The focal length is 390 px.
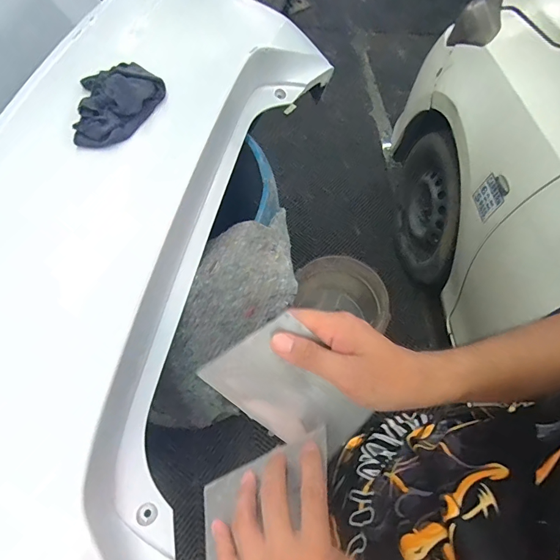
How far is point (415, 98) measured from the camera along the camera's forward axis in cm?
144.2

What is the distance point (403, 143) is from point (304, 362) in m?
1.462

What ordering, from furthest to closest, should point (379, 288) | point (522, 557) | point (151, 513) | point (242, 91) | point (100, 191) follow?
point (379, 288), point (242, 91), point (100, 191), point (151, 513), point (522, 557)

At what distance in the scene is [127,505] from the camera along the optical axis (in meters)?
0.492

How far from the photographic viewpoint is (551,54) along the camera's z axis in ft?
3.029

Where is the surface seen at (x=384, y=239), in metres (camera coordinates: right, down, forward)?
(0.465, -0.180, 1.730)

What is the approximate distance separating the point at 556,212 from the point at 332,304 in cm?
99.3

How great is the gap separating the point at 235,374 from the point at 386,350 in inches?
5.12

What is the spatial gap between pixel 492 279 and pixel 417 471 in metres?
0.693

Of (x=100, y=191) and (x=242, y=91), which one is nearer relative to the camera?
(x=100, y=191)

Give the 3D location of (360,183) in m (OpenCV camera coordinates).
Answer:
(0.408, -0.489, 1.977)

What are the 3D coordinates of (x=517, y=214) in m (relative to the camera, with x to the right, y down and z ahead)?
(0.523, -0.143, 0.858)

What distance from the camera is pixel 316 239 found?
1.832 m

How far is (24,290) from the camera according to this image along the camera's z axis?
1.704 feet

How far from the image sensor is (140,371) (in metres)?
0.557

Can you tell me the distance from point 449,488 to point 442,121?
1202 millimetres

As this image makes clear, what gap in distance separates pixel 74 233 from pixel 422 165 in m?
1.268

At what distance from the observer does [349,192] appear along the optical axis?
1983mm

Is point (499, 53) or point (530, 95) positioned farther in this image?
point (499, 53)

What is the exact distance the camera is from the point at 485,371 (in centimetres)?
31.2

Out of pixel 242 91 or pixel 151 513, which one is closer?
pixel 151 513

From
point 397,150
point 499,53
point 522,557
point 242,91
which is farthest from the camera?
point 397,150

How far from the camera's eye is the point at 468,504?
31.0 cm
